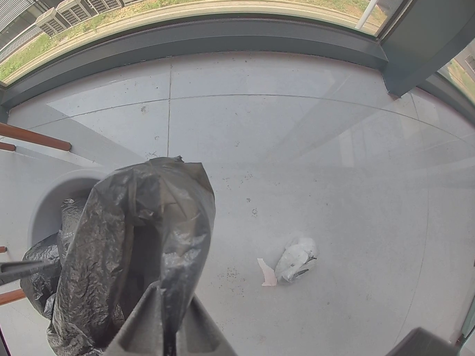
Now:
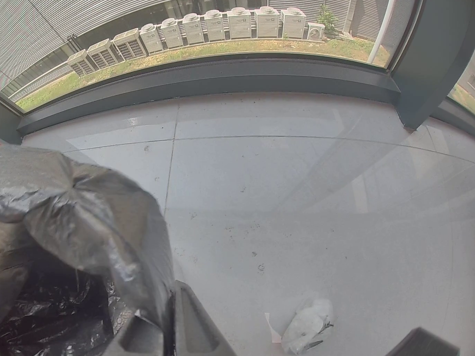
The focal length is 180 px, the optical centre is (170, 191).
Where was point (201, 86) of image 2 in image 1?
[192, 45]
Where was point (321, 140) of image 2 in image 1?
[308, 99]
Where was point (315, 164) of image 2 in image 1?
[301, 121]
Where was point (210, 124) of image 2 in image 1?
[203, 83]
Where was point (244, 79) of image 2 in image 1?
[235, 38]
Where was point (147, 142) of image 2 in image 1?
[143, 103]
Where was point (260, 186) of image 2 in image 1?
[251, 141]
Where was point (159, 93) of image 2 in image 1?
[150, 53]
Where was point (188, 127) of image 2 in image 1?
[182, 86]
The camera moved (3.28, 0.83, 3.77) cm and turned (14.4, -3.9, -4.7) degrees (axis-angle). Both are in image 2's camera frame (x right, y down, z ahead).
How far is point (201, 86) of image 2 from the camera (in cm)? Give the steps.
In image 1: (192, 45)
Lens distortion: too large to triangulate
Depth ≈ 41.7 cm
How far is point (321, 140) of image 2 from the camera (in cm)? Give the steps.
In image 1: (308, 99)
Lens distortion: too large to triangulate
Depth ≈ 31.8 cm
